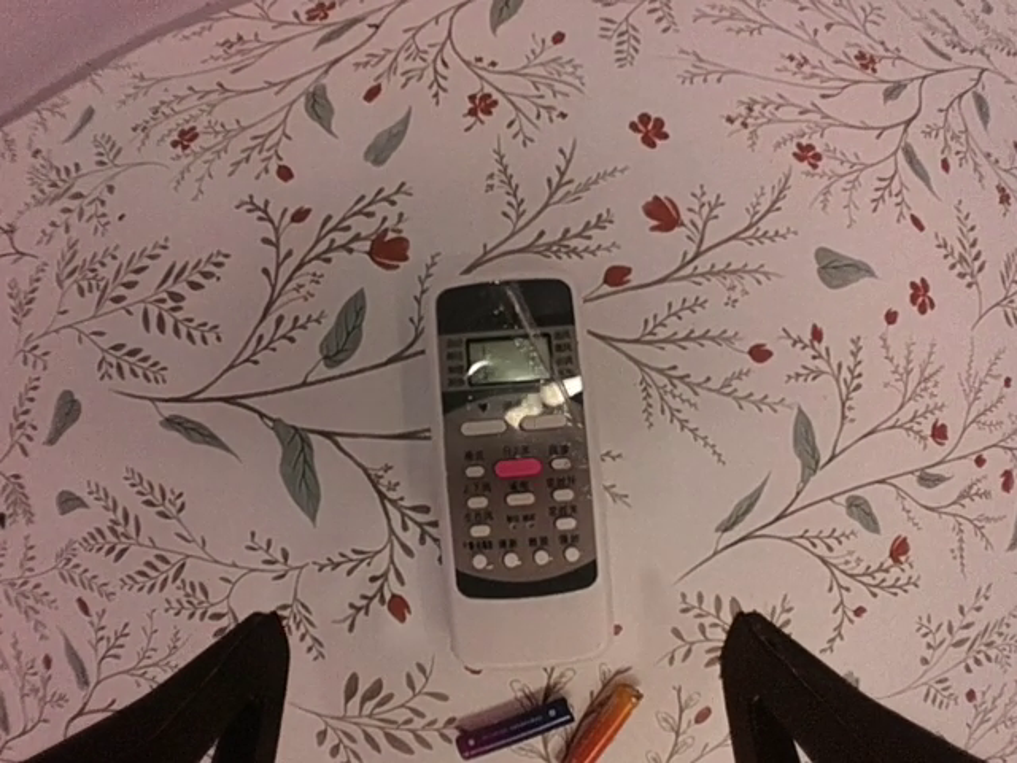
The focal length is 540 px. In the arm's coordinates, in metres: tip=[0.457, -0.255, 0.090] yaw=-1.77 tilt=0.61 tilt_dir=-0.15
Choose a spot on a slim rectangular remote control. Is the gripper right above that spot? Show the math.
Slim rectangular remote control: pixel (525, 544)
Going straight down, the gripper lands at: (511, 579)
Offset right in the image: about 0.004 m
Offset up in the image: about 0.012 m
Image right, in the arm's axes = (cos(yaw), sin(yaw)) = (cos(-1.77), sin(-1.77)) = (-0.198, -0.980)
Image up, in the arm's axes = (-sin(yaw), cos(yaw)) = (0.980, -0.198)
Move = offset right * image right + offset up * image up = 0.004 * (-0.198, -0.980) + 0.012 * (0.980, -0.198) = (0.011, -0.006) m
Target = tip + move = (0.457, -0.255) + (0.011, -0.006) = (0.468, -0.261) m
Distance to move = sqrt(0.011^2 + (-0.006)^2) = 0.013 m
Lined up (within 0.02 m)? 0.013 < 0.02, so yes
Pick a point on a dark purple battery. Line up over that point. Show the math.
Dark purple battery: pixel (493, 738)
Going straight down, the gripper lands at: (511, 579)
Offset right in the image: about -0.007 m
Offset up in the image: about -0.064 m
Image right, in the arm's axes = (cos(yaw), sin(yaw)) = (cos(-1.77), sin(-1.77)) = (-0.198, -0.980)
Image up, in the arm's axes = (-sin(yaw), cos(yaw)) = (0.980, -0.198)
Move = offset right * image right + offset up * image up = -0.007 * (-0.198, -0.980) + (-0.064) * (0.980, -0.198) = (-0.061, 0.020) m
Target = tip + move = (0.457, -0.255) + (-0.061, 0.020) = (0.396, -0.235) m
Distance to move = sqrt((-0.061)^2 + 0.020^2) = 0.064 m
Lined up before the move (within 0.02 m)? 0.064 >= 0.02, so no
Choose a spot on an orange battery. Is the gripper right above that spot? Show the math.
Orange battery: pixel (598, 735)
Going straight down, the gripper lands at: (511, 579)
Offset right in the image: about 0.031 m
Offset up in the image: about -0.062 m
Image right, in the arm's axes = (cos(yaw), sin(yaw)) = (cos(-1.77), sin(-1.77)) = (-0.198, -0.980)
Image up, in the arm's axes = (-sin(yaw), cos(yaw)) = (0.980, -0.198)
Move = offset right * image right + offset up * image up = 0.031 * (-0.198, -0.980) + (-0.062) * (0.980, -0.198) = (-0.067, -0.018) m
Target = tip + move = (0.457, -0.255) + (-0.067, -0.018) = (0.390, -0.273) m
Distance to move = sqrt((-0.067)^2 + (-0.018)^2) = 0.069 m
Lined up (within 0.02 m)? 0.069 >= 0.02, so no
